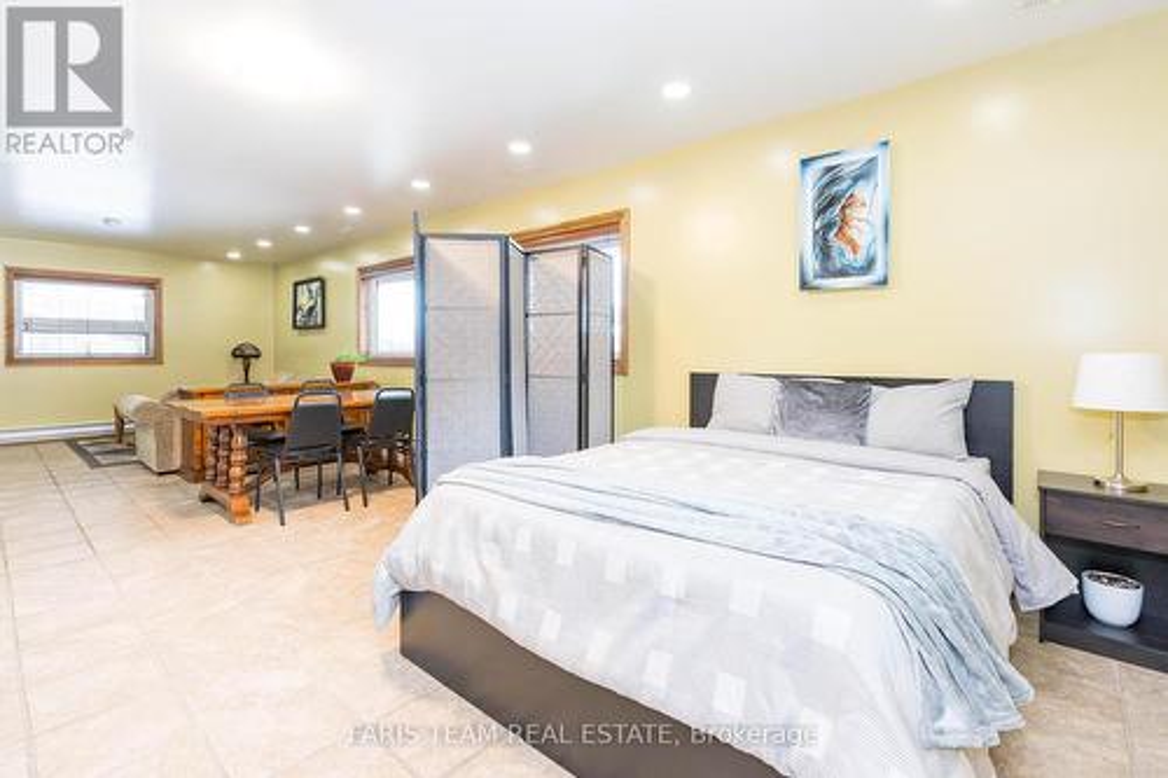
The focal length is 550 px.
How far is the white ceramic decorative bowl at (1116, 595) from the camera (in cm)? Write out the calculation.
Edges: (1081, 592), (1144, 592)
Actual size ~ 25.6 cm
Apparent size = 1144 - 1081 = 63 px
Depth = focal length * actual size / apparent size = 550 * 25.6 / 63 = 223.5 cm
